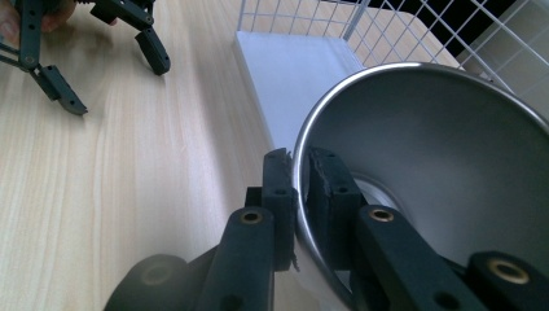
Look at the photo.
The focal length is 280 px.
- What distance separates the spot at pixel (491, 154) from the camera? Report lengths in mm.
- roughly 135 mm
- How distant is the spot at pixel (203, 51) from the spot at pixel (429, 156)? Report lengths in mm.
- roughly 256 mm
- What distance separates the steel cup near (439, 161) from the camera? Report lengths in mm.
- roughly 162 mm
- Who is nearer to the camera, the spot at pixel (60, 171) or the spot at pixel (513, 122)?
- the spot at pixel (513, 122)
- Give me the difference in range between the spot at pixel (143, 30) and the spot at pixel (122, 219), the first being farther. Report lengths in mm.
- roughly 59 mm
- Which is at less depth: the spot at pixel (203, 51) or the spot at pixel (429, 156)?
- the spot at pixel (429, 156)
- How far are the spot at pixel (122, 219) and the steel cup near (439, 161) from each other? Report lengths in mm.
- roughly 207 mm
